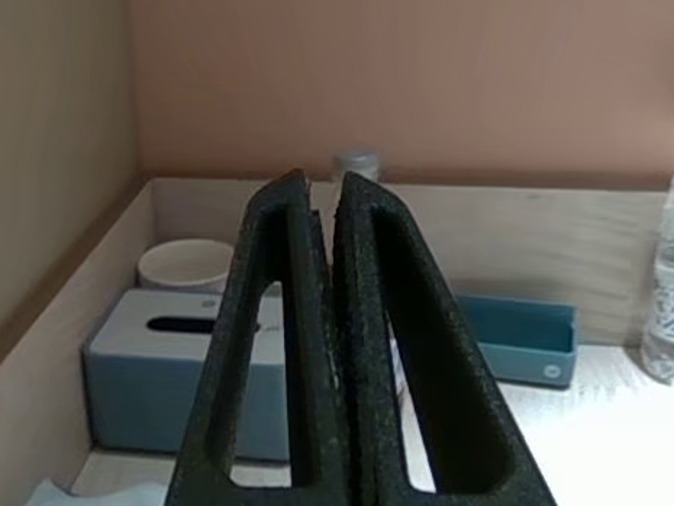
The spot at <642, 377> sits 82.4 cm from the camera.
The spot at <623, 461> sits 72.1 cm from the camera.
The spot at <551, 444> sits 73.8 cm from the camera.
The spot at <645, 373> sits 83.3 cm from the camera.
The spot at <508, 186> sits 83.2 cm from the camera.
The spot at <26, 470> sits 59.9 cm from the camera.
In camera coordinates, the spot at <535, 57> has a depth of 78.3 cm.
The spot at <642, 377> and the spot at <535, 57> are 28.4 cm apart.
